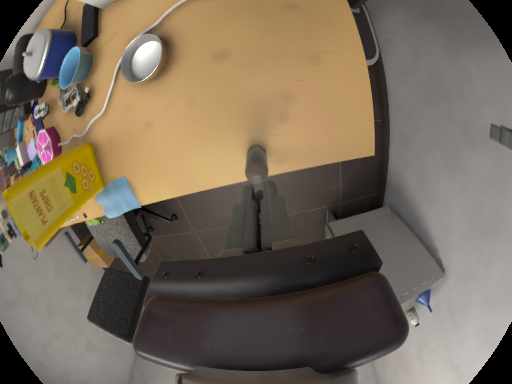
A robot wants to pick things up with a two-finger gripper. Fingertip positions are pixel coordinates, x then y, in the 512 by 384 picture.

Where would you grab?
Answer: [[155, 61], [173, 65]]

